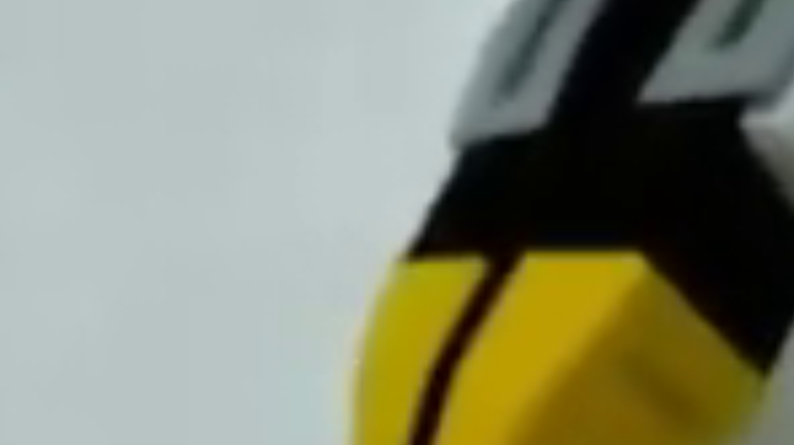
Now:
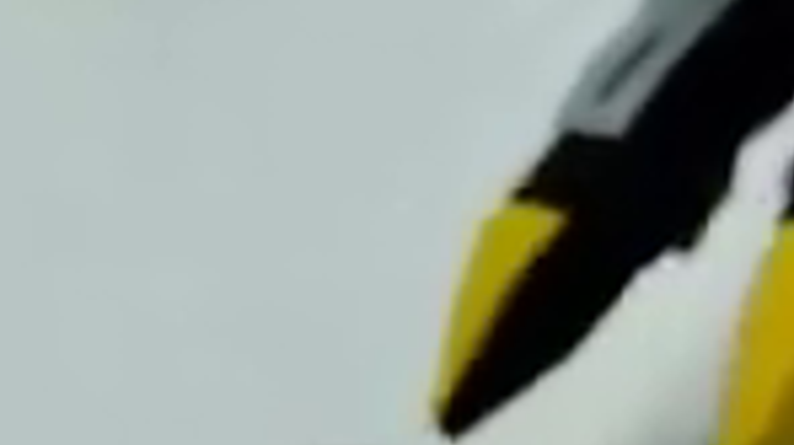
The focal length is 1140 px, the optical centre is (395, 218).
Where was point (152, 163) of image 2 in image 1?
[2, 183]
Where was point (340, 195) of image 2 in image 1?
[245, 184]
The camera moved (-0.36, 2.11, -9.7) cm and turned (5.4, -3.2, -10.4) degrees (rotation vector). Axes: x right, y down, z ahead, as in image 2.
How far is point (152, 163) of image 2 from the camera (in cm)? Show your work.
Same point in image 1: (2, 183)
Lens distortion: too large to triangulate
Estimated depth ≈ 41.1 cm
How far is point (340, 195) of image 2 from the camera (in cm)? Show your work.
Same point in image 1: (245, 184)
Lens distortion: small
Without the rotation = (245, 184) rotated by (-5.4, 3.2, 10.4) degrees = (308, 270)
Parallax in y = 270 - 195 = 75 px
Pixels from centre = 270 - 218 = 52 px
Depth = (focal length * move down - pixels from centre * move ahead) / parallax = (1140 * 2.11 - 52 * (-9.7)) / 75 = (2405.4 - (-504.4)) / 75 = 2909.8 / 75 = 38.8 cm
